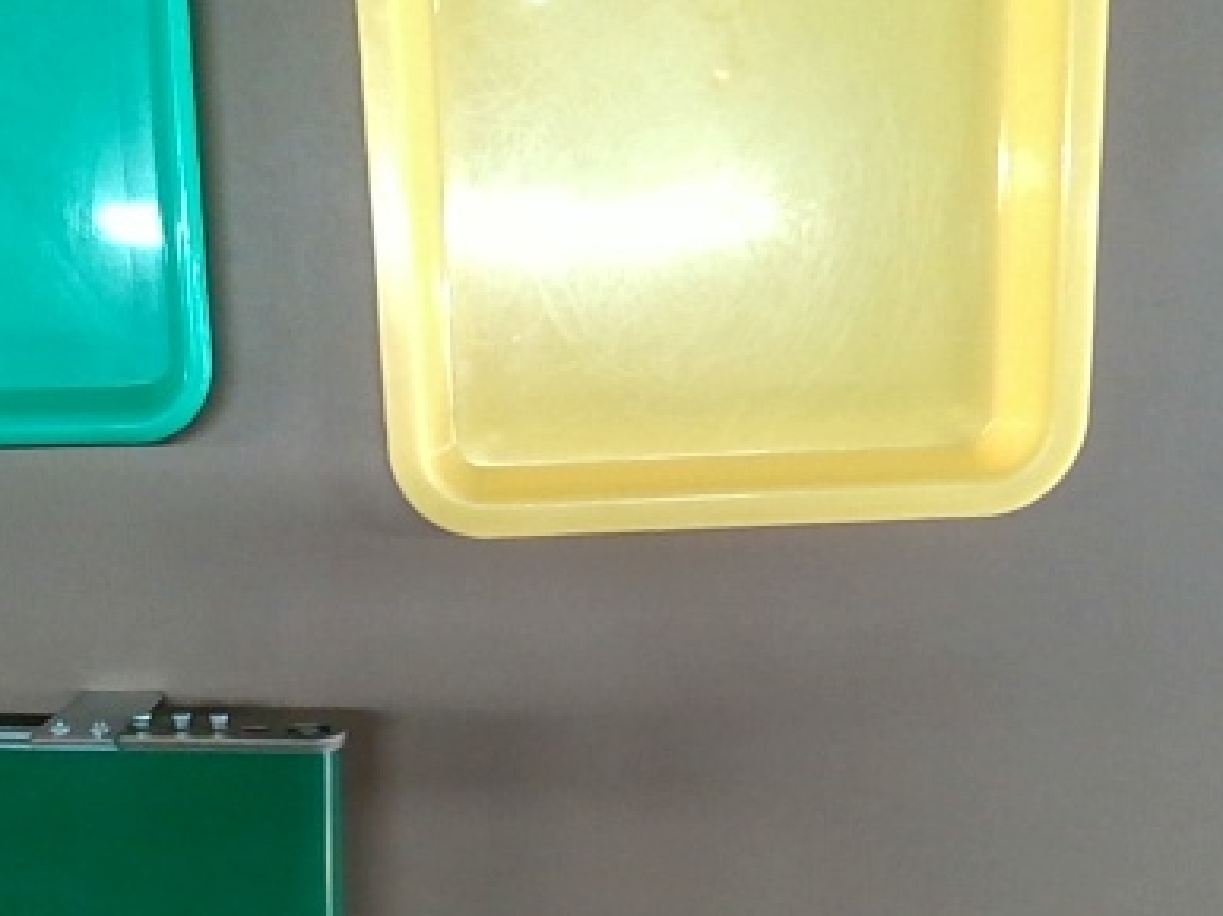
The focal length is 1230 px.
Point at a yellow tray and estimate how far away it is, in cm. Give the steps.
Pixel: (733, 115)
Opposite edges: (372, 187), (1094, 187)
Size in pixels = 1094 − 372 = 722 px
Physical size ≈ 26.5 cm
Depth = focal length × physical size / size in pixels = 1230 × 26.5 / 722 = 45.1 cm
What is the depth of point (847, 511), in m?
0.47
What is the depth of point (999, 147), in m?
0.46
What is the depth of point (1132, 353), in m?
0.48
